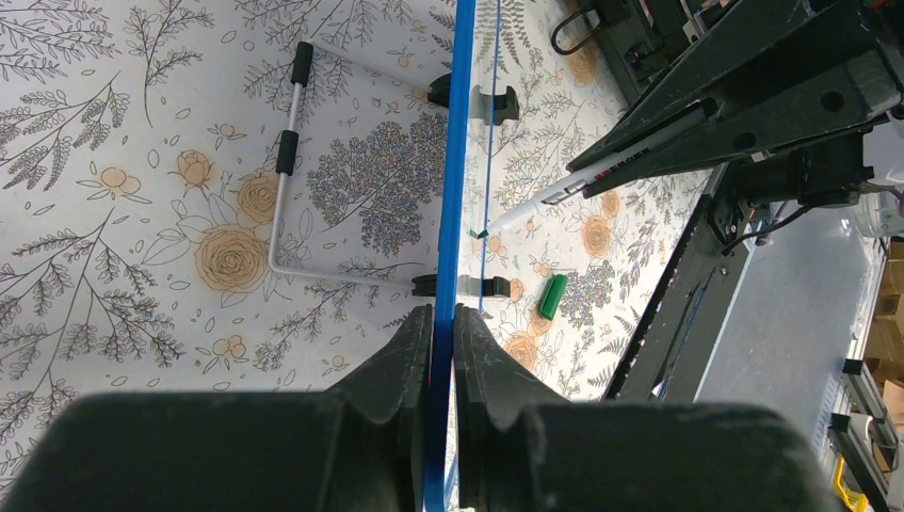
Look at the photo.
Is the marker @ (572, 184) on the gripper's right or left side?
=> right
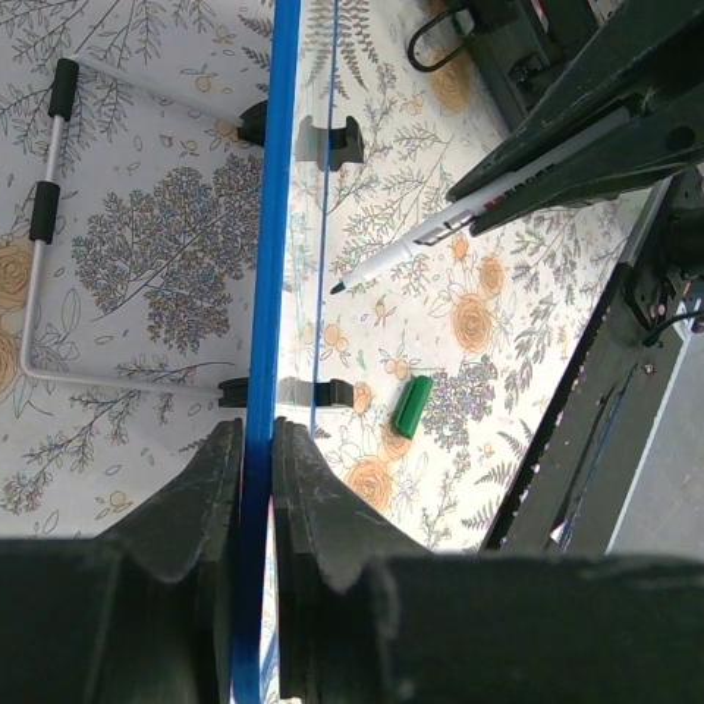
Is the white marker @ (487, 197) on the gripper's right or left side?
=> right
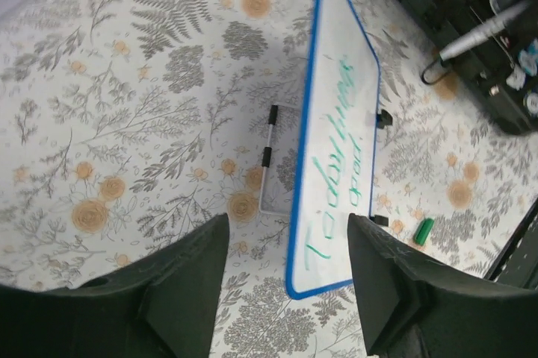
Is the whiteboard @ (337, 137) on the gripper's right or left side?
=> right
